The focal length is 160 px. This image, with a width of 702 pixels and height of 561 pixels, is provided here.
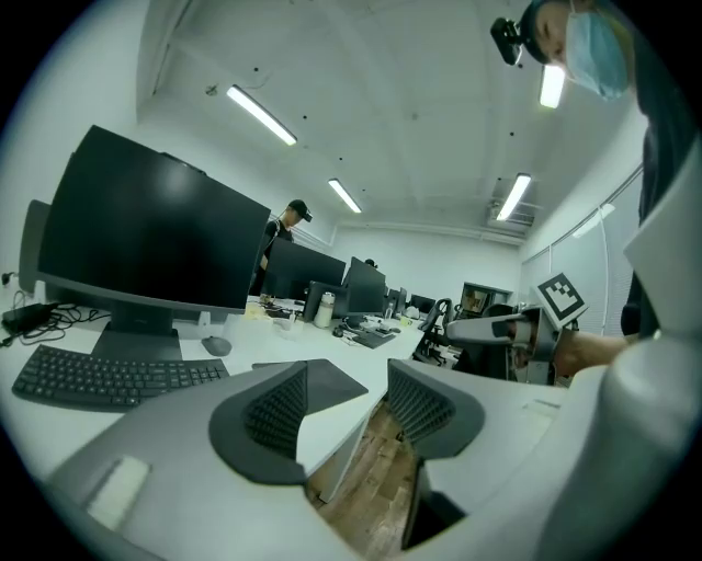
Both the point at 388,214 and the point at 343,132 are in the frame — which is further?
the point at 388,214

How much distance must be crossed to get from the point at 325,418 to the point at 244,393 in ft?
0.986

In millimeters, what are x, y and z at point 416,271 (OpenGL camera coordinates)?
(1542, 214, -3740)

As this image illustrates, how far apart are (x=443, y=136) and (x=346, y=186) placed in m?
2.392

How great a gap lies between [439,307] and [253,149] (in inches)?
164.27

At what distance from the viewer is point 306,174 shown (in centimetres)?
341.3

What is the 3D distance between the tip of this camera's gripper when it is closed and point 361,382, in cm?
41.3

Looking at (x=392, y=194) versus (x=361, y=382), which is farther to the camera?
(x=392, y=194)

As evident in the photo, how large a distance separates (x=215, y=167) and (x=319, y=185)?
235.7cm

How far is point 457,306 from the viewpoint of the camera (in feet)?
10.059

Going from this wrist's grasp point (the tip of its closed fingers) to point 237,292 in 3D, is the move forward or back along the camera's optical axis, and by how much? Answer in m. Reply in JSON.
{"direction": "forward", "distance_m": 0.287}

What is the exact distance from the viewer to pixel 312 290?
92.6 centimetres

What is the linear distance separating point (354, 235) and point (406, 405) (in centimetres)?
469.2

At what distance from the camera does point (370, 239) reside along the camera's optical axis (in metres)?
4.359

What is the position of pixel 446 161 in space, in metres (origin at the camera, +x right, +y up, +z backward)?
(1.676, 2.074, -2.280)

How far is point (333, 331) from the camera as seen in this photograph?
857mm

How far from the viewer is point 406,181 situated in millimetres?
3081

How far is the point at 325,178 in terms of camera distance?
3.468 meters

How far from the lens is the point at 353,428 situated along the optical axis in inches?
10.21

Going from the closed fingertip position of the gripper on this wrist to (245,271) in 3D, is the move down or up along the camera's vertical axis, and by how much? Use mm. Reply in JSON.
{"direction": "up", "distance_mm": 78}

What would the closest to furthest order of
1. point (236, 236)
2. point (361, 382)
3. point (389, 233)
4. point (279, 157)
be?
1. point (236, 236)
2. point (361, 382)
3. point (279, 157)
4. point (389, 233)

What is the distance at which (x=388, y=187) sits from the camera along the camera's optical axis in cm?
342.1

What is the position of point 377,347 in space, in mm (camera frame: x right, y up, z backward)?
(140, -350, -812)

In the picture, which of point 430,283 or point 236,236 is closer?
point 236,236

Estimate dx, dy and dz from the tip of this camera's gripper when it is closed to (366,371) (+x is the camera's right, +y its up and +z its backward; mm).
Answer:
(47, -259, -409)

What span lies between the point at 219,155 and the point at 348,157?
2386 millimetres

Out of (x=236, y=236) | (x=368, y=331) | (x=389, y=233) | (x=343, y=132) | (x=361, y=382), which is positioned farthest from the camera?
(x=389, y=233)
